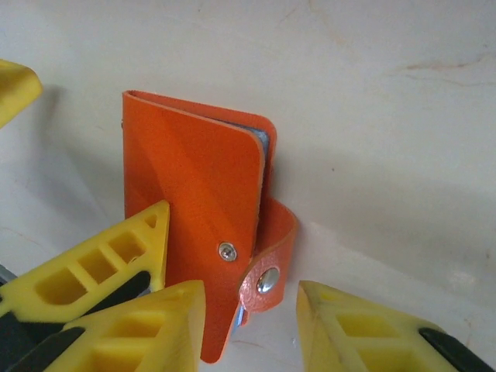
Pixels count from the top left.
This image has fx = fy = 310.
Query: Find the left/right offset of the orange folding card holder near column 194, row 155 relative to the tips of the gripper. I need it in millimetres.
Result: left: 21 mm
Query: Does the TCP fall short of the orange folding card holder after 20 mm along its heading? Reply YES or NO.
Result: YES
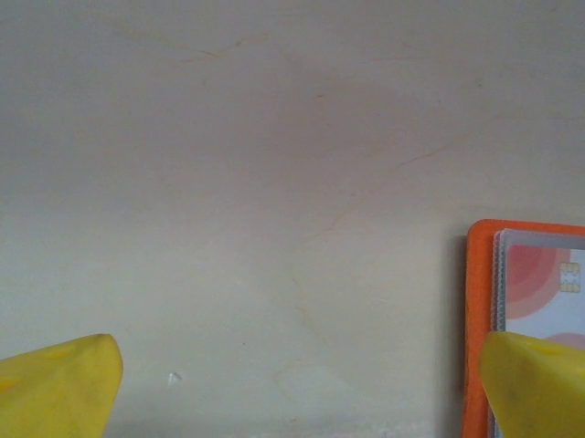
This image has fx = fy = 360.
Query: Find the left/right offset of the small orange folding wallet relative to the tips of the gripper. I need it in millimetres.
Result: right: 90 mm
Query: Does the TCP fall short of the small orange folding wallet after 120 mm along its heading? Reply YES or NO.
Result: NO
